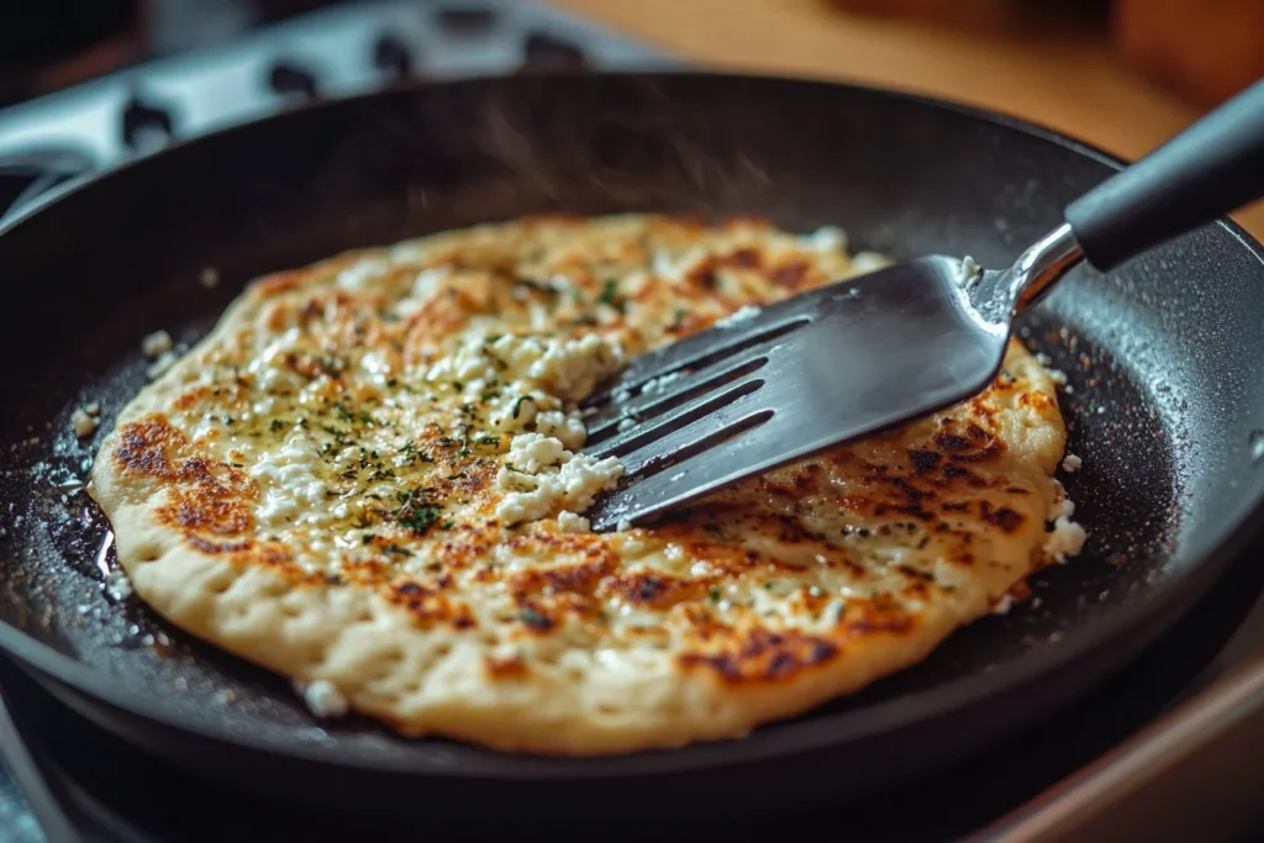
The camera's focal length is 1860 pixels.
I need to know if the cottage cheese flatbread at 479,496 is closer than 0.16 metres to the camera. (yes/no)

no

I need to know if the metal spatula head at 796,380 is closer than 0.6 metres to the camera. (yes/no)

yes

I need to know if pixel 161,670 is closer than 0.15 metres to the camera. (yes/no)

no

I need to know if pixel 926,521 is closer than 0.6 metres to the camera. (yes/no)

yes

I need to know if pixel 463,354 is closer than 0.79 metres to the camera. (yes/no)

yes

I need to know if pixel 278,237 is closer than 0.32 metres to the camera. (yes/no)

no

